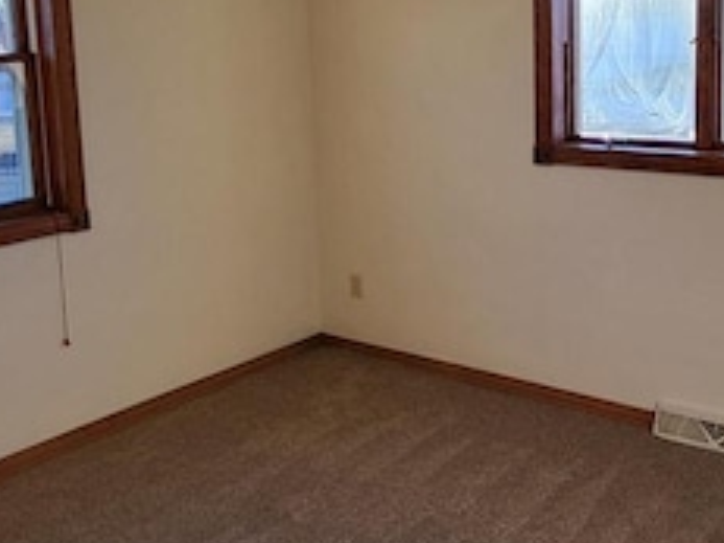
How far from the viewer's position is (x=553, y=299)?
3.85 m

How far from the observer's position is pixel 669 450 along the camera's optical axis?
347 centimetres

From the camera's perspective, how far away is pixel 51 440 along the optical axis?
3.60 m

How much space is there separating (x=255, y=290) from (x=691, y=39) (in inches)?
85.1

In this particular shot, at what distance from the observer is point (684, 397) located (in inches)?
141

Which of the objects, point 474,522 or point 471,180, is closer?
point 474,522

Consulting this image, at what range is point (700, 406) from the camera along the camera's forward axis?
3553 millimetres

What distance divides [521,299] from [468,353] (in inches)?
15.1

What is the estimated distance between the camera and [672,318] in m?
3.55

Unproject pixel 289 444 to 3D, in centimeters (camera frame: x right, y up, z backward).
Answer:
(-27, -62, -361)

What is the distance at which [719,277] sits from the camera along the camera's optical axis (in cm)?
340

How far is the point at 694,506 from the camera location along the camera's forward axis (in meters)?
3.08

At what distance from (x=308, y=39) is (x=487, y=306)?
4.87ft

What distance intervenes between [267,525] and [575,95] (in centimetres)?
196

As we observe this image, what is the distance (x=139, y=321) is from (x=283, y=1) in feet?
5.12

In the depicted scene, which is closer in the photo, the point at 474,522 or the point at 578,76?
the point at 474,522

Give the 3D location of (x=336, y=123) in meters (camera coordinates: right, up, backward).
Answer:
(-0.12, 0.70, -4.37)

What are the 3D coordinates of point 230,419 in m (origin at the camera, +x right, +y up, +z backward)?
(-0.52, -0.57, -3.86)

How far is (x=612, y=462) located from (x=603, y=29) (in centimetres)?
158

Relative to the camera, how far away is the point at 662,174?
11.3 ft

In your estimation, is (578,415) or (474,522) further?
(578,415)
